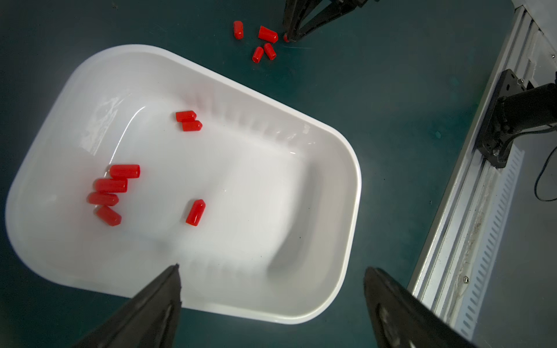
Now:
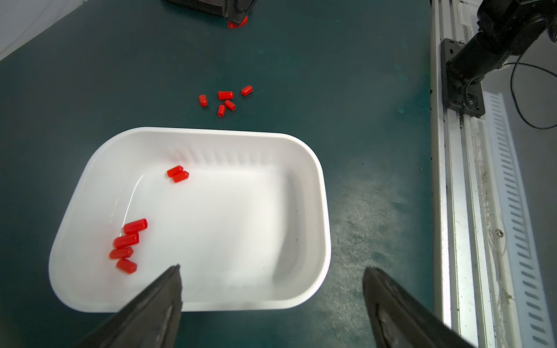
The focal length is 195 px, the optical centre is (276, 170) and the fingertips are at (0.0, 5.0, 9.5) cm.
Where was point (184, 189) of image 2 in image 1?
[192, 141]
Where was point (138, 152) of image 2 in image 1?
[144, 77]
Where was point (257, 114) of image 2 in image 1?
[296, 77]
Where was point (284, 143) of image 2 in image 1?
[328, 137]
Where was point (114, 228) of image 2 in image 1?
[97, 164]
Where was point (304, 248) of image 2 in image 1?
[307, 248]
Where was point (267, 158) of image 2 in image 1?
[297, 142]
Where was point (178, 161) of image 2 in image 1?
[192, 105]
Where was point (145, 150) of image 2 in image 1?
[154, 78]
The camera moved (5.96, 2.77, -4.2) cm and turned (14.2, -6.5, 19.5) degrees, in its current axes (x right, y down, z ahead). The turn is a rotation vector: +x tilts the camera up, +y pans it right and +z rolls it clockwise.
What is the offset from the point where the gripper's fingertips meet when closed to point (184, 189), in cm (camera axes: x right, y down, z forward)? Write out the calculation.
Match in image 1: (192, 141)
Lens distortion: small
Corrected for the turn = (192, 141) rotated by (-14.2, 6.5, -19.5) degrees = (219, 214)
Disparity in x = 219 − 184 = 35 px
Pixels from centre = 219 − 276 = -57 px
Depth = (focal length × move right − pixels from centre × move ahead) / disparity = (195 × 5.96 − (-57) × (-4.2)) / 35 = (1162.2 − 239.4) / 35 = 922.8 / 35 = 26.4 cm
Right of the camera ≈ -12.4 cm
Down from the camera ≈ 2.4 cm
From the fingertips = (right, down, depth) − fingertips = (-12.4, 2.4, 26.4) − (0.0, 5.0, 9.5) = (-12.4, -2.6, 16.9) cm
Between the fingers? no
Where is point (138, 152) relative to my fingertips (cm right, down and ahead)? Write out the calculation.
Match in image 1: (144, 77)
Lens distortion: small
Corrected for the turn = (144, 77) rotated by (-14.2, 6.5, -19.5) degrees = (167, 173)
Disparity in x = 167 − 138 = 29 px
Pixels from centre = 167 − 276 = -109 px
Depth = (focal length × move right − pixels from centre × move ahead) / disparity = (195 × 5.96 − (-109) × (-4.2)) / 29 = (1162.2 − 457.8) / 29 = 704.4 / 29 = 24.3 cm
Right of the camera ≈ -17.2 cm
Down from the camera ≈ -2.0 cm
From the fingertips = (right, down, depth) − fingertips = (-17.2, -2.0, 24.3) − (0.0, 5.0, 9.5) = (-17.2, -7.0, 14.8) cm
Between the fingers? no
